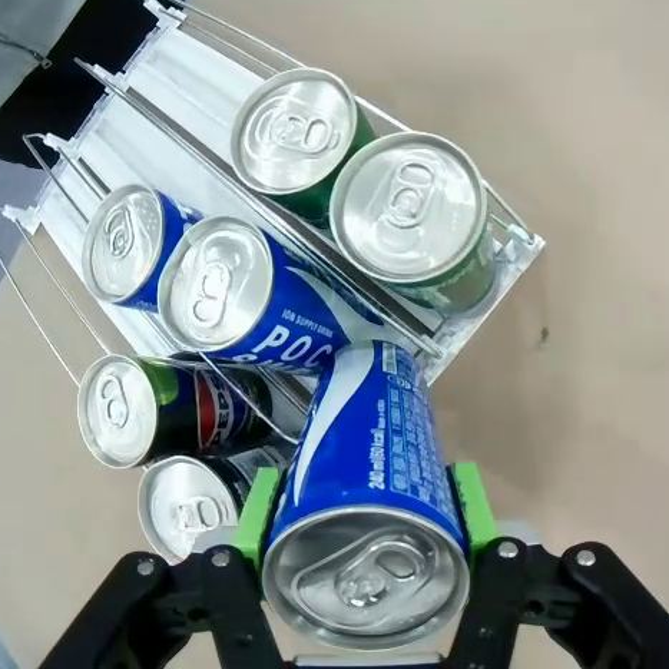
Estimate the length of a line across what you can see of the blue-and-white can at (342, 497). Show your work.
Actual size ≈ 4.2 cm
Endpoints: (279, 503), (450, 489)
Size in the image = √((450 − 279)² + (503 − 489)²) = 172 px
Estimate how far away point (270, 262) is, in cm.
18.2
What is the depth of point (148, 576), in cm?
9.3
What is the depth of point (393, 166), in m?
0.169
